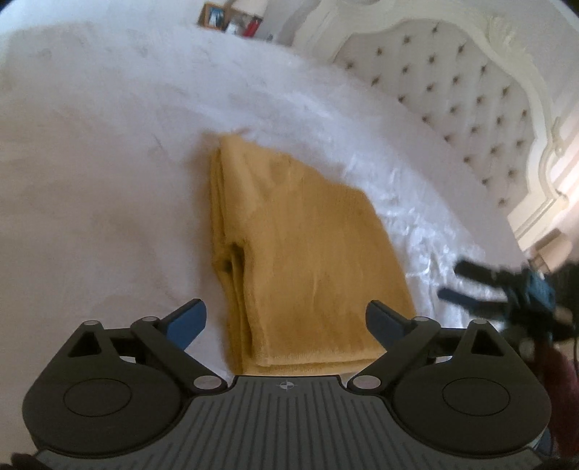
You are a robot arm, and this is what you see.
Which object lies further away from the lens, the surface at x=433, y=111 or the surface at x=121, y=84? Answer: The surface at x=433, y=111
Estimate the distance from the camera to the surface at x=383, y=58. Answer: 1.062 metres
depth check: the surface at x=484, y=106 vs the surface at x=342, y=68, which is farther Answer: The surface at x=342, y=68
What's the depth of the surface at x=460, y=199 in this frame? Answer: 0.780 metres
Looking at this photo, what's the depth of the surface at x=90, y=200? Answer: 0.166 metres
